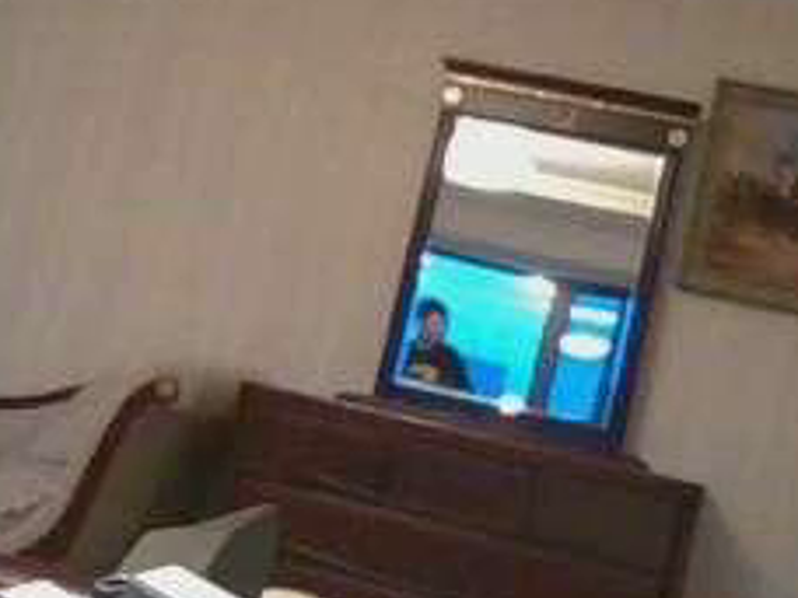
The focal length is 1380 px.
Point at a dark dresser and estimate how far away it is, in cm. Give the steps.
Pixel: (488, 540)
Edges: (227, 483), (682, 584)
Span in pixels = √((682 - 227)² + (584 - 483)²) = 466 px
Actual span ≈ 110.3 cm
Depth = focal length × actual span / span in pixels = 1380 × 110.3 / 466 = 326.6 cm
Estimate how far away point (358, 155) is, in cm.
390.8
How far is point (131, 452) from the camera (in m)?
3.159
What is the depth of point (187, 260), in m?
3.911
